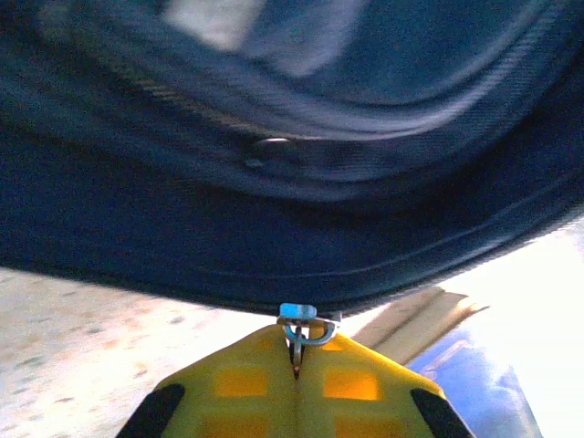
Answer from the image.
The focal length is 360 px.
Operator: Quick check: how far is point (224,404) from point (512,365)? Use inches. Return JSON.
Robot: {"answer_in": 5.6}
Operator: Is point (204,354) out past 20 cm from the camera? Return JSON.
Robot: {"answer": false}
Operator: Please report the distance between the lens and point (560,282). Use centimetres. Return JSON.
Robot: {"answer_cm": 18.1}
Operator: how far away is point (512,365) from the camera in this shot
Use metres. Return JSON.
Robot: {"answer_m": 0.149}
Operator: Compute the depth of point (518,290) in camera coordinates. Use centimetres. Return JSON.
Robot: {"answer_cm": 17.1}
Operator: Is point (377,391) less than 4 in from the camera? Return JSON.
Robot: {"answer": true}
